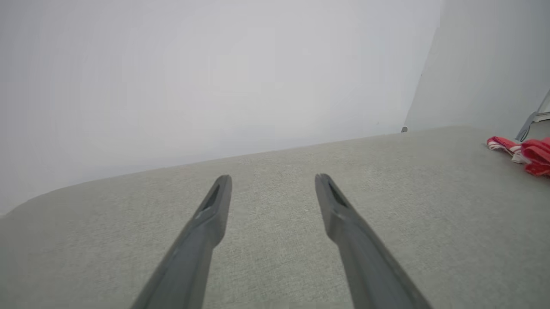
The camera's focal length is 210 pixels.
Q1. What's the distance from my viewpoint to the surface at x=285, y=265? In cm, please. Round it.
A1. 21

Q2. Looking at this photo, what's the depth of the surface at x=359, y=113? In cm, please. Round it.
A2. 65

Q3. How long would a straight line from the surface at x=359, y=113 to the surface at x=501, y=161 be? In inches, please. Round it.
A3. 14

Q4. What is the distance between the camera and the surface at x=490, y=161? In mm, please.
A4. 337

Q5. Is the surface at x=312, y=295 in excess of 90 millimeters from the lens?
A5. Yes.

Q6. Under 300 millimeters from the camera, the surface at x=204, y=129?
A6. No.

